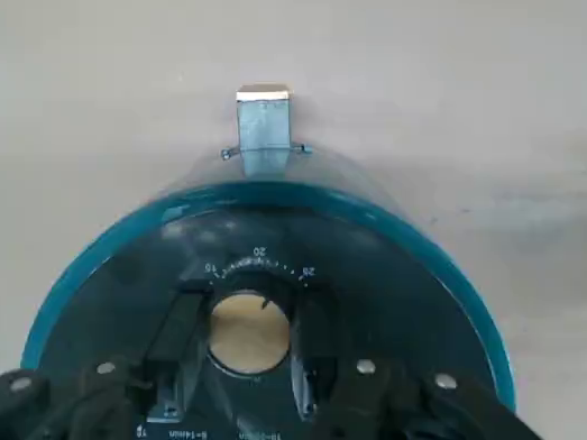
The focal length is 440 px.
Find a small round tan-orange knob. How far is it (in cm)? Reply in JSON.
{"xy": [250, 330], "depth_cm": 15.2}
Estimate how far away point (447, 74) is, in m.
0.413
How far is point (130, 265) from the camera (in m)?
0.172
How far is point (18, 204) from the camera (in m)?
0.442
